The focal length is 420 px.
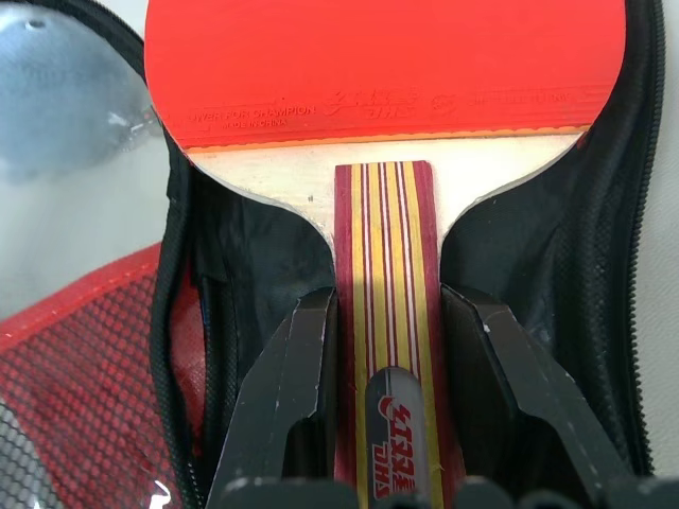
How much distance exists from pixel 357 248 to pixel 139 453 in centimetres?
8.6

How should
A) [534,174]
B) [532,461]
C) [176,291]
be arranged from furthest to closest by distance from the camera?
1. [176,291]
2. [534,174]
3. [532,461]

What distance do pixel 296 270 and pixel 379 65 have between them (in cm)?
6.3

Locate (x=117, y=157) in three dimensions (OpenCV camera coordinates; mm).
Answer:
(-97, -44, 187)

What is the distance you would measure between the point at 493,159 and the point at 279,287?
6.9cm

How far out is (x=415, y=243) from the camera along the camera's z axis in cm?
9.3

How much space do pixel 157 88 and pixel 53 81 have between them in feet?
0.298

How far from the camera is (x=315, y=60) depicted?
0.114 meters

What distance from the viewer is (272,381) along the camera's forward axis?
63 millimetres

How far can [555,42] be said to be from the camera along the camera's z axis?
10.9cm

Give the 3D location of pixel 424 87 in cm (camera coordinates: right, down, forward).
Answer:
(2.4, -4.4, 11.0)

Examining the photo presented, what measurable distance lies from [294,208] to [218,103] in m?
0.038

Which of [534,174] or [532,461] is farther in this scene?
[534,174]

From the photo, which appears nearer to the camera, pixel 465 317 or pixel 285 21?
pixel 465 317

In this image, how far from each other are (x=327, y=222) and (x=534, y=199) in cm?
6.3

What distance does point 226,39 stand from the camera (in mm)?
117

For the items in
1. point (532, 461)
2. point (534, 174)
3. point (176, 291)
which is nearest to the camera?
point (532, 461)

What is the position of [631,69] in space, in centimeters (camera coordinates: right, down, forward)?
(8.8, -5.5, 12.2)

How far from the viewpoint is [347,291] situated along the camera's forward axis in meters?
0.090

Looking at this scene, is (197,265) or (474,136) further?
(197,265)

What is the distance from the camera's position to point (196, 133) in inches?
4.46

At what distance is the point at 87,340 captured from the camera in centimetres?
13.5

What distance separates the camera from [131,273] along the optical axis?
5.50 inches
